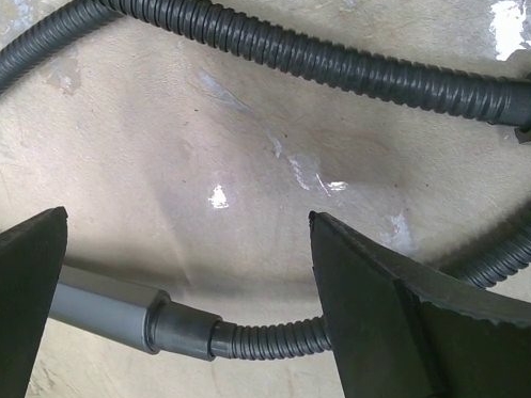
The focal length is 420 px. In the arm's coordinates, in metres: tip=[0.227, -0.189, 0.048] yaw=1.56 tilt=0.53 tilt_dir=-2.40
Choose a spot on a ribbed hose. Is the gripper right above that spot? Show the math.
Ribbed hose: at (289, 41)
Where the gripper would land: (221, 173)
Error right in the image: about 0.026 m
Error up in the image: about 0.062 m
Image right, in the arm's axes = (cos(yaw), sin(yaw)) = (cos(1.56), sin(1.56)) = (0.011, 1.000)
Image up, in the arm's axes = (-sin(yaw), cos(yaw)) = (-1.000, 0.011)
Move = error right * image right + error up * image up = 0.026 * (0.011, 1.000) + 0.062 * (-1.000, 0.011) = (-0.062, 0.027) m
Target = tip + move = (0.227, -0.189) + (-0.062, 0.027) = (0.165, -0.162) m
Distance to move = sqrt((-0.062)^2 + 0.027^2) = 0.068 m
Lined up (within 0.02 m)? 0.068 >= 0.02, so no
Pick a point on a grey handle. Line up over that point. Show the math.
Grey handle: at (102, 309)
Where the gripper would land: (221, 173)
Error right in the image: about -0.046 m
Error up in the image: about -0.066 m
Image right, in the arm's axes = (cos(yaw), sin(yaw)) = (cos(1.56), sin(1.56)) = (0.011, 1.000)
Image up, in the arm's axes = (-sin(yaw), cos(yaw)) = (-1.000, 0.011)
Move = error right * image right + error up * image up = -0.046 * (0.011, 1.000) + (-0.066) * (-1.000, 0.011) = (0.065, -0.047) m
Target = tip + move = (0.227, -0.189) + (0.065, -0.047) = (0.292, -0.236) m
Distance to move = sqrt(0.065^2 + (-0.047)^2) = 0.080 m
Already lined up (within 0.02 m)? 0.080 >= 0.02, so no
